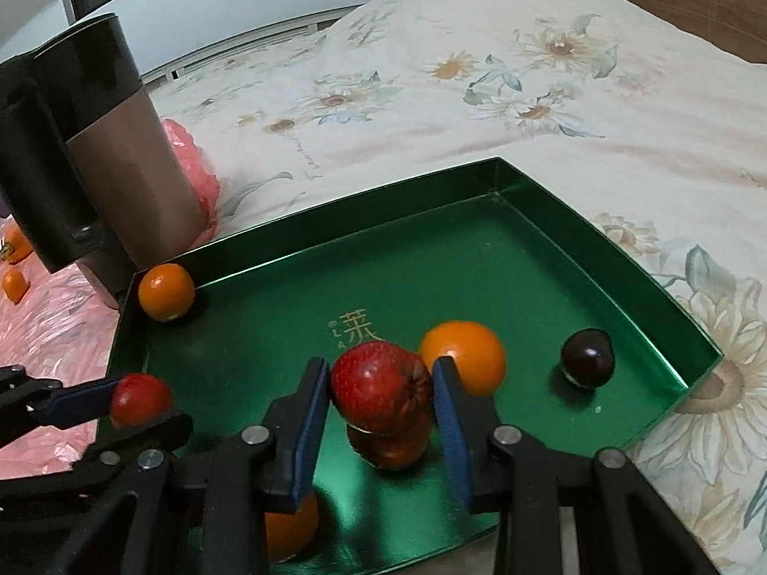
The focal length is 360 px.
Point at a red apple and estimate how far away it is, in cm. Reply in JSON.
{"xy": [382, 383], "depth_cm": 10.1}
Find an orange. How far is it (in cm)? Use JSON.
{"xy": [476, 349], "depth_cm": 13.7}
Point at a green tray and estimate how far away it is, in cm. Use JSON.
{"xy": [476, 242], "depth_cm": 23.8}
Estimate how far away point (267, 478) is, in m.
0.07
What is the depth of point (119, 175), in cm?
20.9
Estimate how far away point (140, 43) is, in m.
1.28
